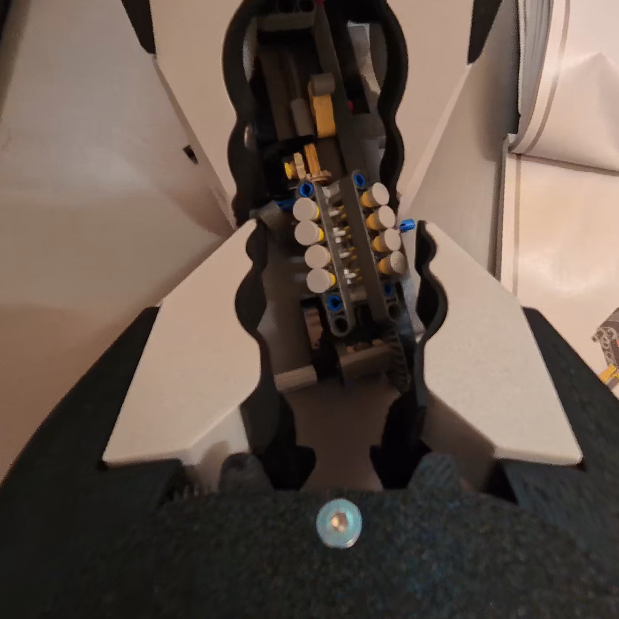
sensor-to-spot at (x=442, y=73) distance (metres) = 0.098
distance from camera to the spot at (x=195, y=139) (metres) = 0.117
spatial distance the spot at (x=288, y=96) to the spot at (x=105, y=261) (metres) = 0.100
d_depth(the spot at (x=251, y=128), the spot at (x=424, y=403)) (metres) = 0.078
